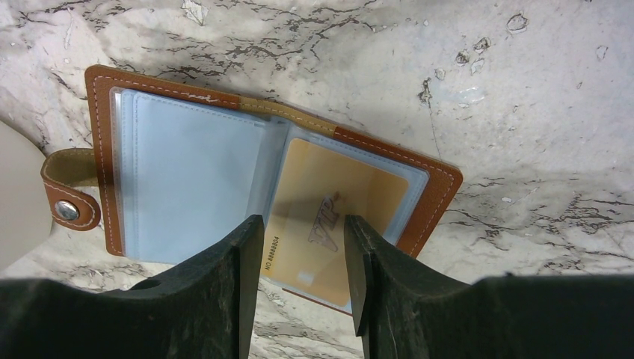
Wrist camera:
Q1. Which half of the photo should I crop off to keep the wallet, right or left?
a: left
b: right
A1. b

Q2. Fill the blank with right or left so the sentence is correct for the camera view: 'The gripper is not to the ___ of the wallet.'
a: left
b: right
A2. a

